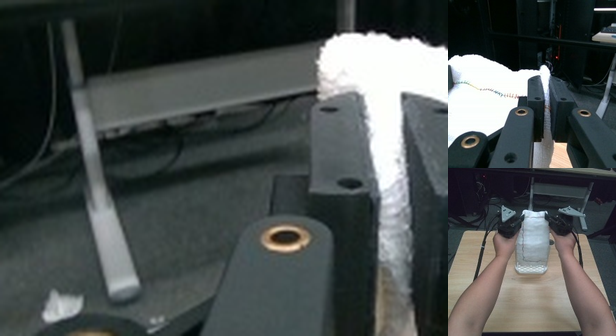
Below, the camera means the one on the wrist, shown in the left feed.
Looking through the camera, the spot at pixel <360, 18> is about 2.164 m away.
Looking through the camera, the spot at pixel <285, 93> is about 1.746 m away.
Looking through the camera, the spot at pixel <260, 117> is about 2.153 m away.
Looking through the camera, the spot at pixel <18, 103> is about 1.879 m away.
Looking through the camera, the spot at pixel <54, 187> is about 1.870 m away.
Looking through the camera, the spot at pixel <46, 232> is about 1.686 m away.
